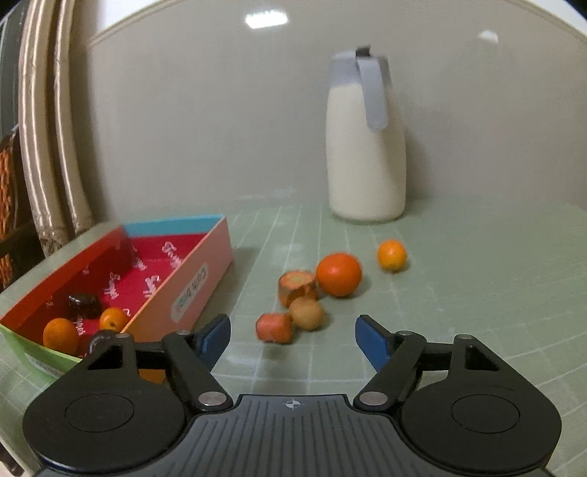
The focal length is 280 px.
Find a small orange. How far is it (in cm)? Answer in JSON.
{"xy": [392, 255], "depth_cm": 26.7}
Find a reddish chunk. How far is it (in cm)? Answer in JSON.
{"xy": [275, 328], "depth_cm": 19.1}
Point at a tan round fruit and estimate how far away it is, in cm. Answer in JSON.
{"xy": [307, 313], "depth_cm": 20.2}
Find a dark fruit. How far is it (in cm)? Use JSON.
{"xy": [84, 304], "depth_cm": 22.2}
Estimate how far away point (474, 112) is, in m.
0.426
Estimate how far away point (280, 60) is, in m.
0.447
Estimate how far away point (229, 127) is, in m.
0.517
